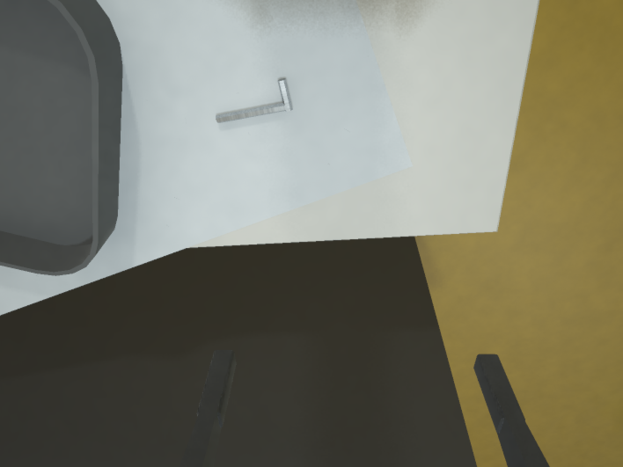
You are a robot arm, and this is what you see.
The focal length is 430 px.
greater camera distance (the hex key at x=261, y=110, point x=586, y=302) = Point x=586, y=302.
spatial distance point x=324, y=199 to the hex key at x=261, y=110 = 10.1 cm.
camera-to-point x=531, y=398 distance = 158.5 cm.
point x=483, y=257 distance from viewpoint = 122.7 cm.
point x=473, y=409/point x=243, y=446 farther from lens = Point x=473, y=409.
distance camera to point x=42, y=75 = 34.7 cm.
